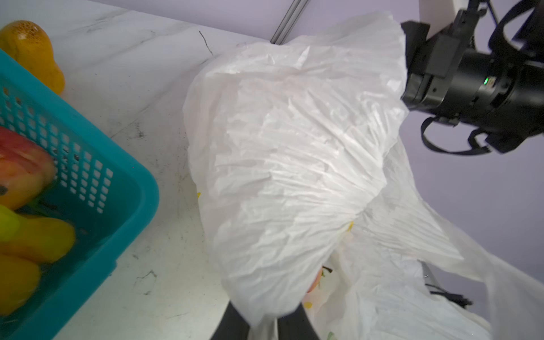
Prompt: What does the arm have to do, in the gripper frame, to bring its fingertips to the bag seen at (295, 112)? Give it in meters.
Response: 0.012 m right / 0.072 m up / 0.017 m forward

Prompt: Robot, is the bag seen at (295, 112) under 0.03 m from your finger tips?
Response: no

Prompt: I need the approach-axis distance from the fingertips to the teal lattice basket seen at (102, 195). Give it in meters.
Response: around 0.098 m

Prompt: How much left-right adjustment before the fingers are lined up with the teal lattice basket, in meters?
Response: 0.160 m left

